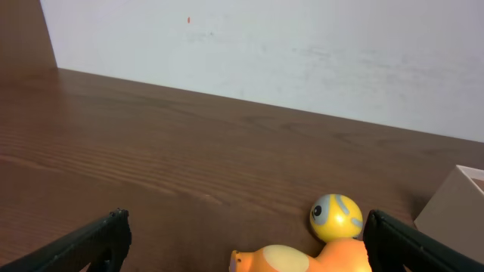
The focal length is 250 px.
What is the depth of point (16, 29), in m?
0.542
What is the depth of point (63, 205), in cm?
29.0
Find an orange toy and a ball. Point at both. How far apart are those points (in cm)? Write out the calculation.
Orange toy: pixel (343, 257), depth ≈ 21.3 cm
Ball: pixel (335, 216), depth ≈ 26.4 cm
Difference in the image plane ≈ 2.3 cm
Depth difference = 26.4 - 21.3 = 5.1 cm
Distance = sqrt(difference in the image plane^2 + depth difference^2) = sqrt(2.3^2 + 5.1^2) = 5.6 cm
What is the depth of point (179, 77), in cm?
61.7
